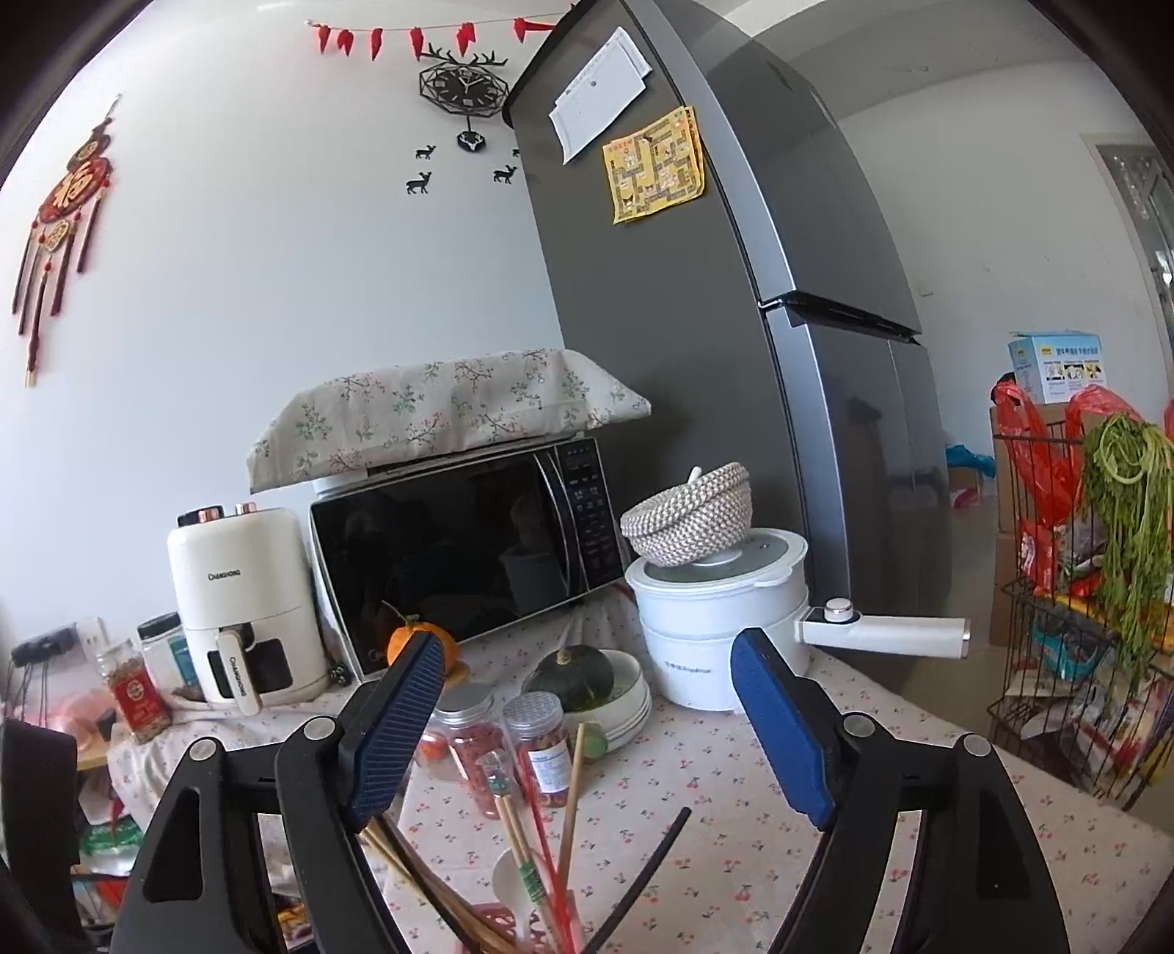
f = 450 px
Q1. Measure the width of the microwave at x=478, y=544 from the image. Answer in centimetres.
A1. 25.3 cm

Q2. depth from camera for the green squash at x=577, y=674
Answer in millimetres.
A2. 502 mm

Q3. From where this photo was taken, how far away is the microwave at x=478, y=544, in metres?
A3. 0.623 m

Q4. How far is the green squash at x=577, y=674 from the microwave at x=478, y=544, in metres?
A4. 0.234 m

